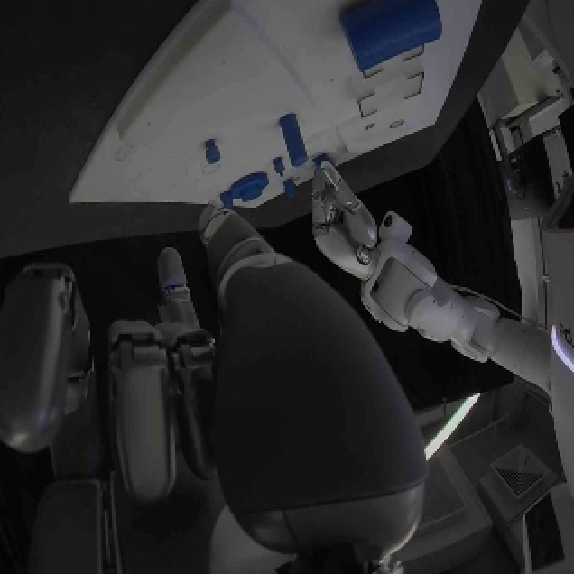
The range from the camera to the point at [156, 217] is 0.351m.
The distance between the lens and the point at [183, 157] is 0.224m.
The z-distance from the camera to the point at [273, 215] is 0.712m.
